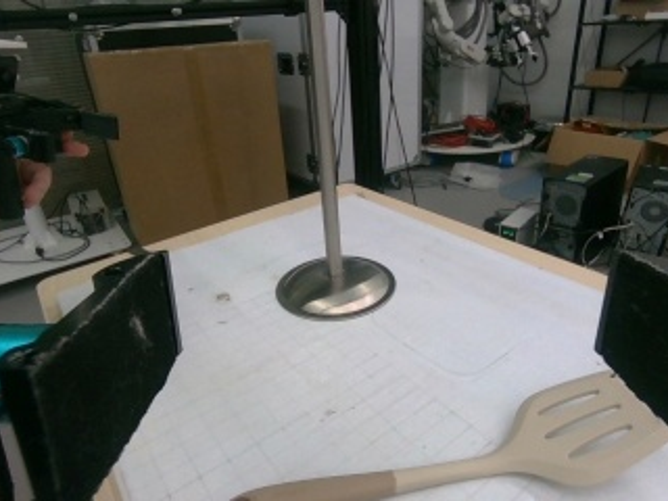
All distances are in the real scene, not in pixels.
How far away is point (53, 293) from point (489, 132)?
2885mm

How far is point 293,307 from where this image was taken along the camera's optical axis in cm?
52.8

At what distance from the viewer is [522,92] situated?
11.334 ft

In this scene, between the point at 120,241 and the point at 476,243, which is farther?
the point at 120,241

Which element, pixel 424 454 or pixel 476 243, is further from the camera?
pixel 476 243

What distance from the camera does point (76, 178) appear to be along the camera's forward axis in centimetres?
240.8

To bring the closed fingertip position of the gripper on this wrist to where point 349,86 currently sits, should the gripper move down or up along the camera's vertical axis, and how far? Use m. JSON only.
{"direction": "up", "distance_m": 0.611}

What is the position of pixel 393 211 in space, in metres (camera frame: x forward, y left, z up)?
(0.768, -0.101, 0.065)

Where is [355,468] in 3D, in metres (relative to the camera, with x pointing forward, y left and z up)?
(0.337, -0.016, -0.162)

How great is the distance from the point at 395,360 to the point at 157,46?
1.930 m

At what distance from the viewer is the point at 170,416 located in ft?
1.304

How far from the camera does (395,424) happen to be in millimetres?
370

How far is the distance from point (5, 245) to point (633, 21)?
3.628m

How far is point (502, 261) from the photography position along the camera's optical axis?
59.0 cm

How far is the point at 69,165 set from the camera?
237.6cm

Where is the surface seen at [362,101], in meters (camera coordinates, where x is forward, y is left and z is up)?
(1.597, -0.100, 0.526)

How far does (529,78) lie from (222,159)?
2515 mm

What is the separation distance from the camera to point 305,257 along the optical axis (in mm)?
644

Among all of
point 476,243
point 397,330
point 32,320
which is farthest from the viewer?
point 32,320

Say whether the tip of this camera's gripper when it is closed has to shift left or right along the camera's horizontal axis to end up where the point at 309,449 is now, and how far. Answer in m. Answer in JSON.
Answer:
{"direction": "left", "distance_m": 0.029}

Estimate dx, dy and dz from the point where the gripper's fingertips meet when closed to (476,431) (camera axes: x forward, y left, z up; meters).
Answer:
(0.245, -0.104, -0.137)

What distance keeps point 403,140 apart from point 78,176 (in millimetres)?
1829

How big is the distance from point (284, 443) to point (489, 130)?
2.981 metres

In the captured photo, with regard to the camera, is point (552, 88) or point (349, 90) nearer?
point (349, 90)

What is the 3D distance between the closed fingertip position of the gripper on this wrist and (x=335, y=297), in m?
0.430

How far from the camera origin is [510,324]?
1.549 ft

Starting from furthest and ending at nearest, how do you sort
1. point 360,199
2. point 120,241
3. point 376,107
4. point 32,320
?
point 120,241 → point 32,320 → point 376,107 → point 360,199
